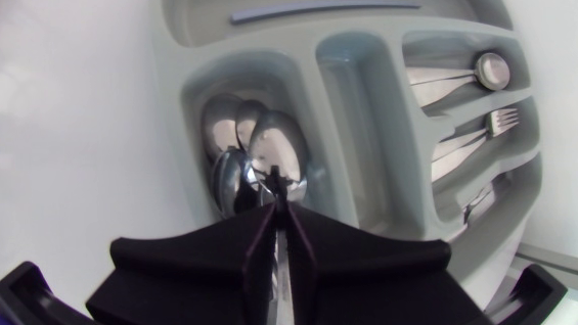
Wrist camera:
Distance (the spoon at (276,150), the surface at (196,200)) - 4 centimeters.
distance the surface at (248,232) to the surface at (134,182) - 10 centimeters.
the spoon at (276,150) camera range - 11 centimeters.
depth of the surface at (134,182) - 12 centimeters.
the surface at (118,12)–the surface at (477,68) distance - 33 centimeters.
